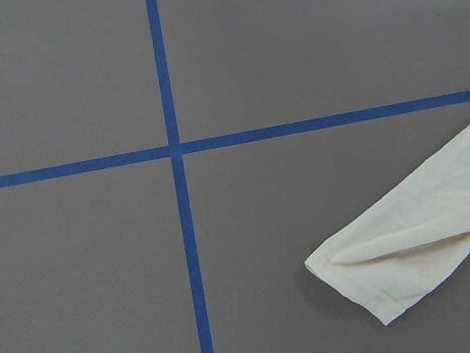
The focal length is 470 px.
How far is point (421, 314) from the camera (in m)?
0.386
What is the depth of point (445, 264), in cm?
38.4
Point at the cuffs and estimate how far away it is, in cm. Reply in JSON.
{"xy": [373, 292], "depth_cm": 37.8}
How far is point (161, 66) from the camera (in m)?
0.423
